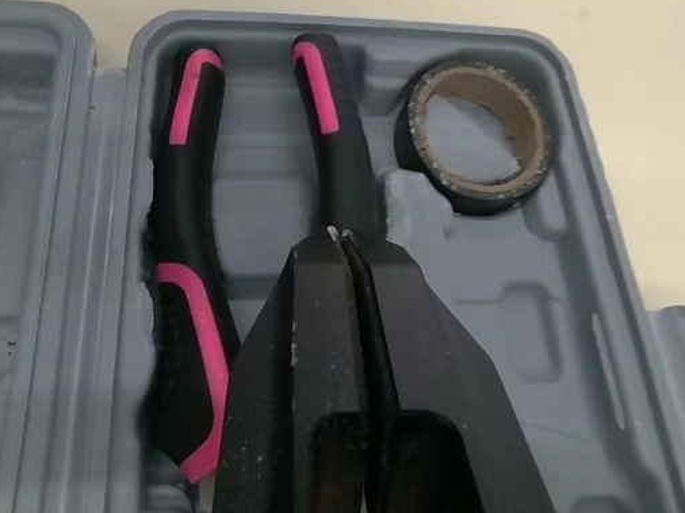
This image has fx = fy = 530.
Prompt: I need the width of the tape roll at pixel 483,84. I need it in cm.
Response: Side to side, the width of the tape roll at pixel 483,84 is about 4.2 centimeters.

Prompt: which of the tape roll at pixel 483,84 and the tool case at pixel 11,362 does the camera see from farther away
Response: Comparing how far the tape roll at pixel 483,84 and the tool case at pixel 11,362 are from the camera, the farther is the tape roll.

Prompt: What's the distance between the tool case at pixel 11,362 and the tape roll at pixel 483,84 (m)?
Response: The segment joining the tool case at pixel 11,362 and the tape roll at pixel 483,84 has a length of 0.136 meters.

